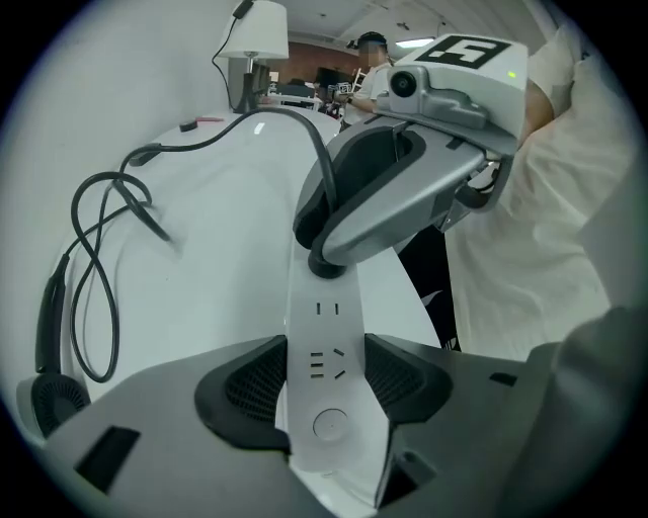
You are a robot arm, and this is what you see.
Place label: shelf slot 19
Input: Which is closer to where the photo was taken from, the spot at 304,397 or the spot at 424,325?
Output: The spot at 304,397
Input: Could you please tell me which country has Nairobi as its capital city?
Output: Nairobi is the capital city of Kenya.
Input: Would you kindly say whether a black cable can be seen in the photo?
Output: Yes, a black cable can be seen.
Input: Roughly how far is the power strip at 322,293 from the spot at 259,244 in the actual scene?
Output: Approx. 3.5 in
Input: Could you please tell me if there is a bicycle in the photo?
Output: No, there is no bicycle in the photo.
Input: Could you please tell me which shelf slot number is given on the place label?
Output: Shelf slot 19.
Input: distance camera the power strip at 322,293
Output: Approx. 3.9 in
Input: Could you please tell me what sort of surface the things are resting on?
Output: A smooth white tabletop.
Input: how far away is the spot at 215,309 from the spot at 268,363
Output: Approx. 3.1 in
